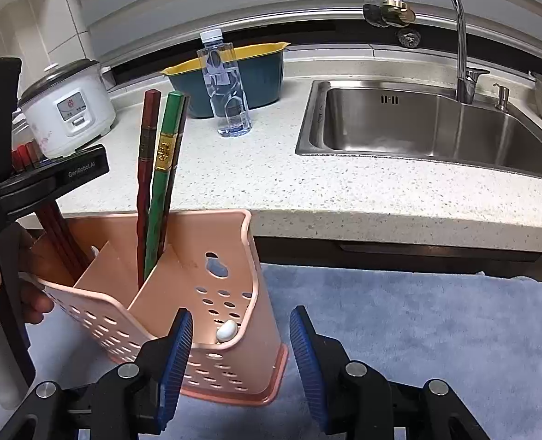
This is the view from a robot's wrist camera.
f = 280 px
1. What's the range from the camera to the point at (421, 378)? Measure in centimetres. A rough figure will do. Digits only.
18
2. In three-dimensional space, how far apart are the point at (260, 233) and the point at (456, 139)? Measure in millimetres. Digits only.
628
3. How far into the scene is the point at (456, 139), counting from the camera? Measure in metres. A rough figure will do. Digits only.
0.61
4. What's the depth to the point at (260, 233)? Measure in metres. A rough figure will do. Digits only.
0.31
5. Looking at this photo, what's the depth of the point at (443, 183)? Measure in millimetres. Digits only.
286
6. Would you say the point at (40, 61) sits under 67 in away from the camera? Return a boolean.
true
